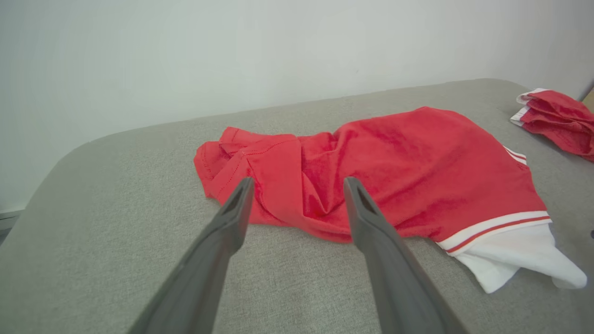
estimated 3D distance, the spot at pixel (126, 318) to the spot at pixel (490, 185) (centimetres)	40
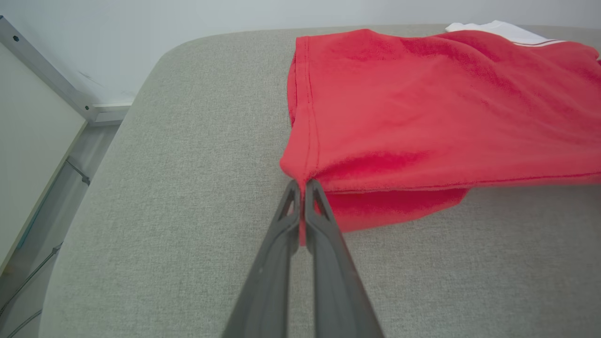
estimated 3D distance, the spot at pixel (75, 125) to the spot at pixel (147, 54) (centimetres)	30
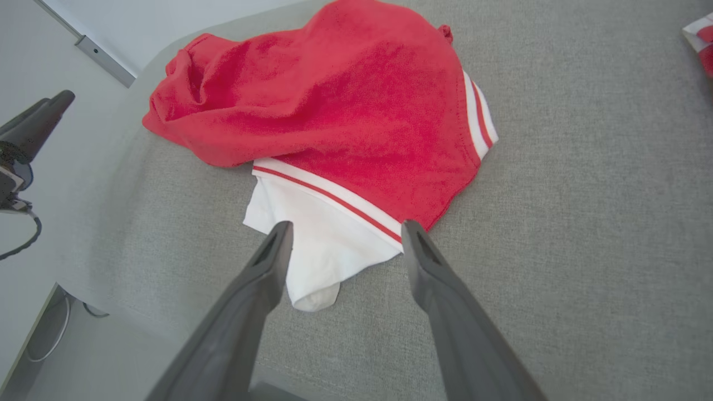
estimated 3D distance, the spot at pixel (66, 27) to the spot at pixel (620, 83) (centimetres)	121
